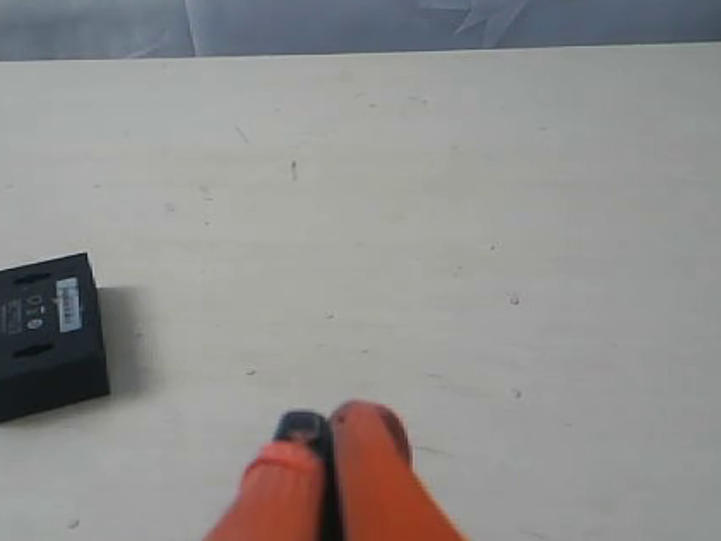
(1) Which of the point at (363,213) or the point at (530,356) is the shorter distance from the camera?
Solution: The point at (530,356)
(2) Camera distance of the point at (19,452)?
Solution: 0.348 m
(3) Do you think the point at (247,47) or the point at (637,464) is closer to the camera?
Solution: The point at (637,464)
